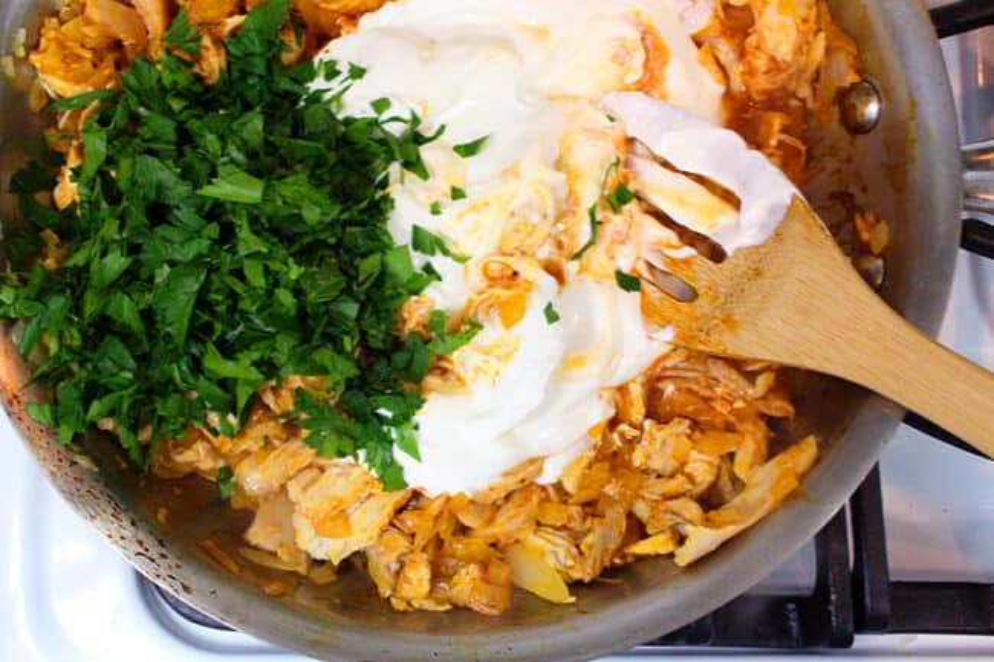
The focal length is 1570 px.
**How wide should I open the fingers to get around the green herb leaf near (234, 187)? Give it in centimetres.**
I'd say 1.0 centimetres.

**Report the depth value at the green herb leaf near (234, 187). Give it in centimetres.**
That's 48.8 centimetres.

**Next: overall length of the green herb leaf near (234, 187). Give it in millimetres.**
Looks like 20 millimetres.

